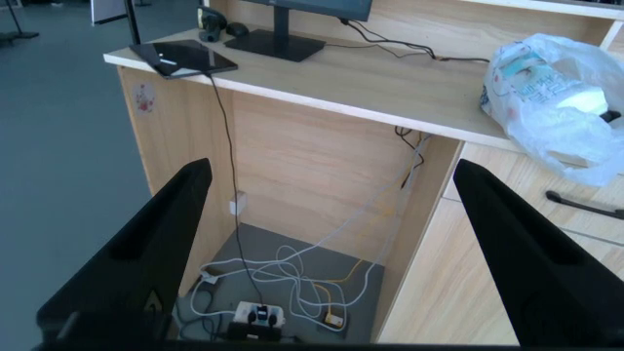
At what distance from the camera does the surface at x=154, y=112 appear (centimeters)? Return JSON. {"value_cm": 83.0}
At what distance from the camera does the surface at x=546, y=163 appear (centimeters)? Return JSON. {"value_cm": 50.1}
At what distance from the camera does the surface at x=197, y=99 appear (centimeters)? Return JSON. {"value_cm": 97.5}
At what distance from the camera does the surface at x=221, y=264 appear (centimeters)? Return JSON. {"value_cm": 138.0}
At what distance from the camera does the surface at x=107, y=140 appear (centimeters)? Return JSON. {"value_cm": 190.7}
At what distance from the camera does the surface at x=504, y=173 appear (centimeters)? Return JSON. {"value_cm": 56.1}
Is the surface at x=117, y=211 out past 200 centimeters from the camera? Return JSON. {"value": false}
Can you measure the surface at x=504, y=173 to the surface at x=546, y=163 (centimeters)? Return JSON. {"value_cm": 6.8}
